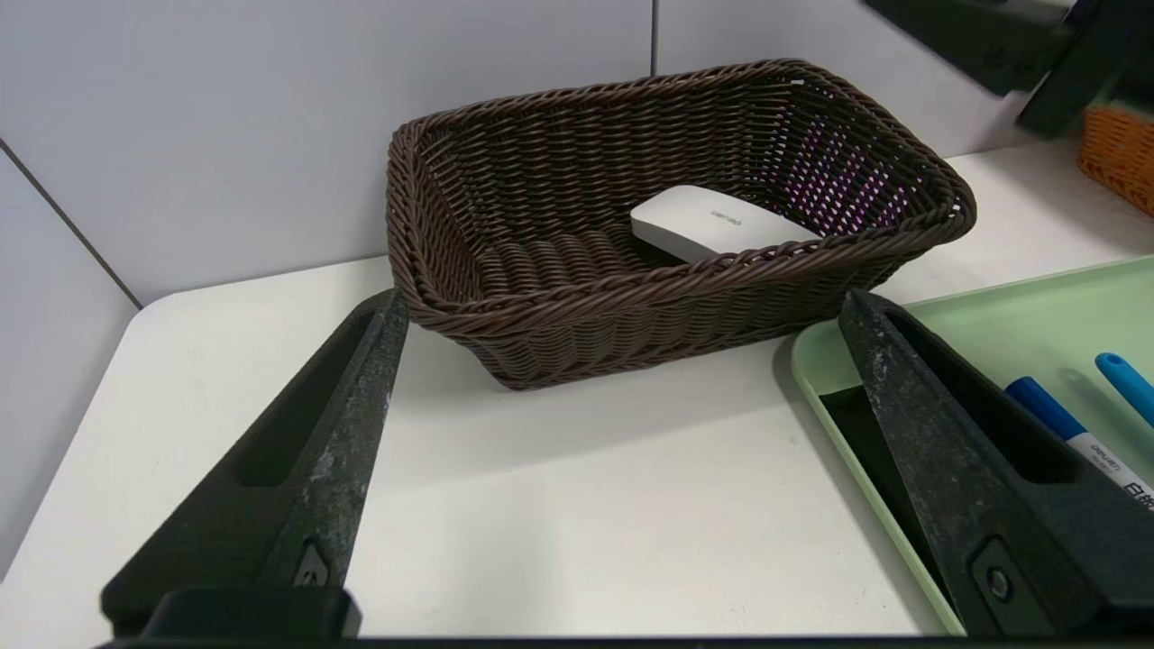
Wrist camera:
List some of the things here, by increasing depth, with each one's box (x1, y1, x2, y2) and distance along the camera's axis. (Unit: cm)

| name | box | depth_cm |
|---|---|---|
| blue pen | [1095, 352, 1154, 426] | 30.1 |
| blue pen | [1005, 377, 1154, 511] | 30.7 |
| green plastic tray | [792, 256, 1154, 635] | 35.0 |
| orange wicker basket | [1078, 106, 1154, 216] | 43.3 |
| brown wicker basket | [387, 59, 975, 388] | 43.3 |

